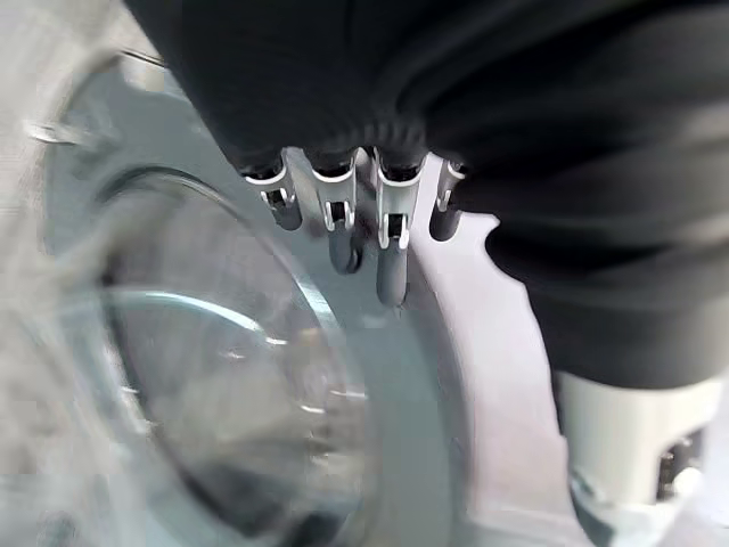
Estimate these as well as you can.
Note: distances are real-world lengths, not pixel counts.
pixel (501, 206) ↔ pixel (452, 451) distance = 17 cm
pixel (407, 331) range from camera = 23 cm
pixel (531, 198) depth from viewpoint = 6 cm
viewer distance to pixel (392, 66) = 6 cm
depth offset pixel (484, 529) relative to pixel (501, 206) = 12 cm
